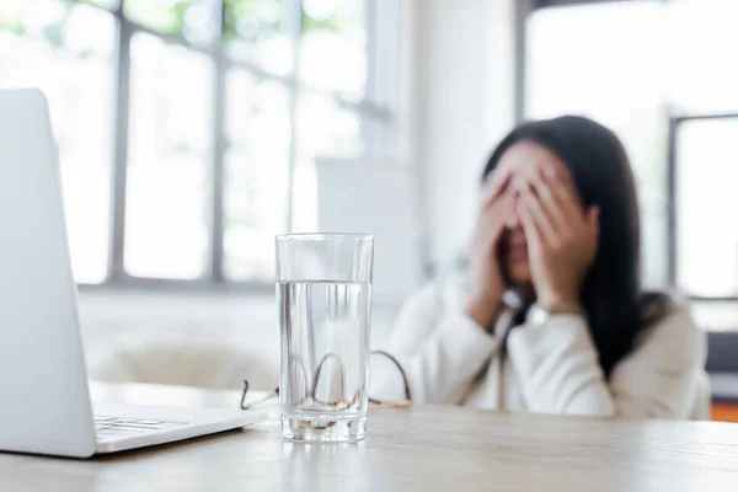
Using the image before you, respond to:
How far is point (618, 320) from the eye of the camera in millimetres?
1382

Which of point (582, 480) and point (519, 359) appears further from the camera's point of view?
point (519, 359)

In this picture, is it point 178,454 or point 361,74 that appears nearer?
point 178,454

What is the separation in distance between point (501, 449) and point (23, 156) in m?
0.35

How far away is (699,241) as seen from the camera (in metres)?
3.62

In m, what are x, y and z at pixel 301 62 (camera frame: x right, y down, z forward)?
(-0.26, -0.71, 3.50)

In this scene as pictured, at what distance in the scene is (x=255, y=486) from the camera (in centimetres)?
46

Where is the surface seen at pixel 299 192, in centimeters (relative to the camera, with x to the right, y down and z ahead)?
(-26, -20, 340)

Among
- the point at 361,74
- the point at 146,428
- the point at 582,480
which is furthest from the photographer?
the point at 361,74

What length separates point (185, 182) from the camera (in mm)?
2846

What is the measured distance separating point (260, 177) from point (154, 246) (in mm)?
573

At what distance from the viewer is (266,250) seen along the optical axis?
10.6 ft

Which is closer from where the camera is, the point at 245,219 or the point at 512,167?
the point at 512,167

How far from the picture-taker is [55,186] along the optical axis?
490mm

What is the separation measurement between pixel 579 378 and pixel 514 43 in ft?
10.6

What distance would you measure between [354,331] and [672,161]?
131 inches

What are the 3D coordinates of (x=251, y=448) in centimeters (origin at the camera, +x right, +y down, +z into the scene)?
(-8, 13, 59)

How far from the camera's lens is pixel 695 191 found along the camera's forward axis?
3.64m

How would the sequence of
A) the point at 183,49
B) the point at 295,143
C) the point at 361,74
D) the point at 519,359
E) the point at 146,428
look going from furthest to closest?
the point at 361,74 > the point at 295,143 > the point at 183,49 > the point at 519,359 > the point at 146,428

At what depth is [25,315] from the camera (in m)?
0.51

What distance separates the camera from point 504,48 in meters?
4.13

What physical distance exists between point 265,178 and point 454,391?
2.01 meters

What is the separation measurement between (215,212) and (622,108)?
184 centimetres
